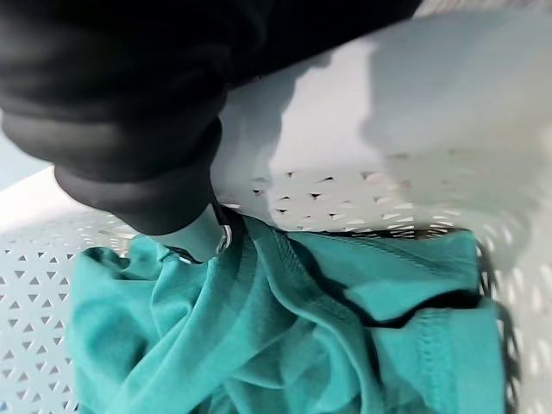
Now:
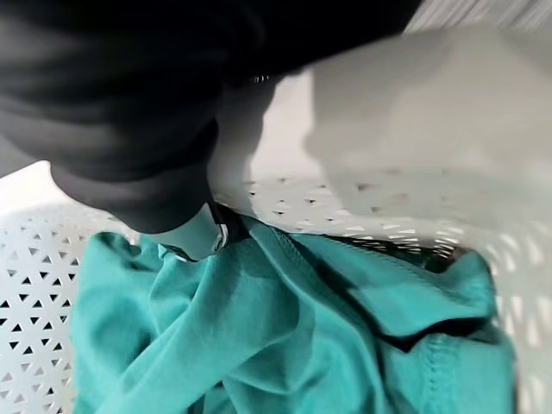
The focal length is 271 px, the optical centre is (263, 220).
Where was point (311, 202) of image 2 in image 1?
moved
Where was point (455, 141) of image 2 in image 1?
out of view
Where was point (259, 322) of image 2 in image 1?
moved
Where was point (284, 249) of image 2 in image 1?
moved
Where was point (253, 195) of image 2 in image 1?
moved
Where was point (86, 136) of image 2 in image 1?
on the gripper
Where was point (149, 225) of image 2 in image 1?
on the gripper
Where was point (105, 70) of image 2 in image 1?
on the gripper
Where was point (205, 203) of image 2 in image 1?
on the gripper
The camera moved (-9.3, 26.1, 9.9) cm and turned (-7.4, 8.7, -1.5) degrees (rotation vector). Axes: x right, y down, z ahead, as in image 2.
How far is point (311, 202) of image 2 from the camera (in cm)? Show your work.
In image 1: it moved, so can't triangulate
Depth ≈ 8.6 cm
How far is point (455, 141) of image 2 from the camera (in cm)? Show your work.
In image 1: out of view, so can't triangulate
Depth ≈ 5.7 cm
